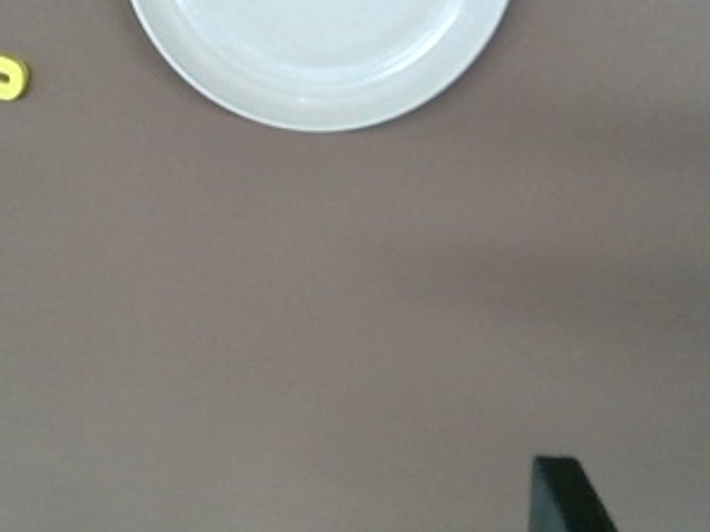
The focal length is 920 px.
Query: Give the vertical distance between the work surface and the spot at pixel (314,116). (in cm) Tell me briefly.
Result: It's 1.8 centimeters up.
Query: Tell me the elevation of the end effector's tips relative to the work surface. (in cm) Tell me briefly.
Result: The tips are 34.4 centimeters up.
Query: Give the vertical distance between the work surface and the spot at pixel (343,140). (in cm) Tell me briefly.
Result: It's 0.0 centimeters up.
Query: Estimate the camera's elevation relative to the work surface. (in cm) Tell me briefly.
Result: It's 48.6 centimeters up.
